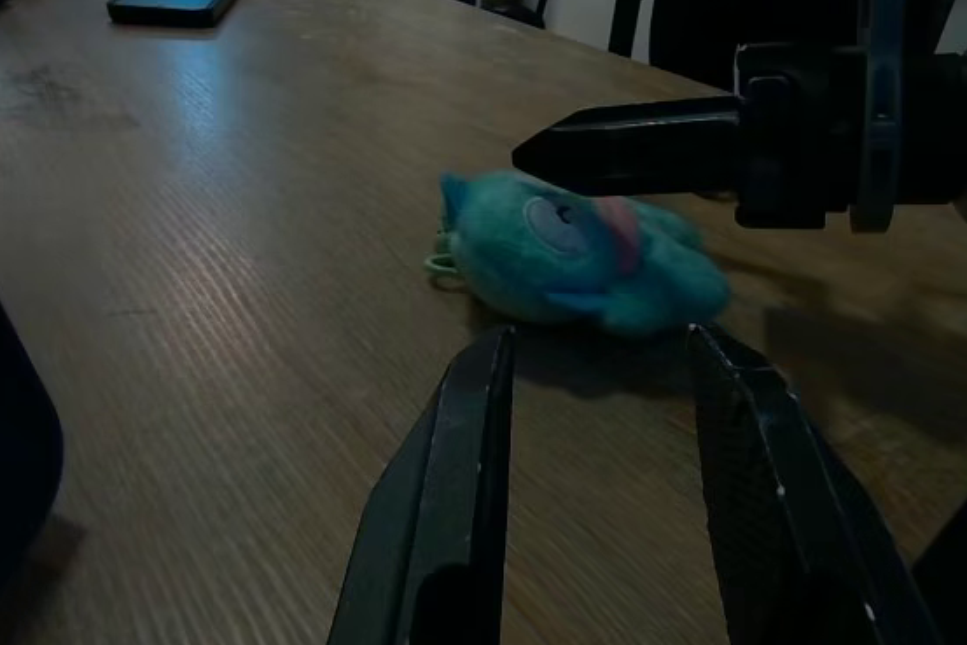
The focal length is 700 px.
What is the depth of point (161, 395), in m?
0.205
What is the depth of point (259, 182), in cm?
33.7
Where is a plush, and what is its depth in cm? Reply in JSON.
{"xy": [576, 257], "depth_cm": 22.9}
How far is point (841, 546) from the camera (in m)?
0.067
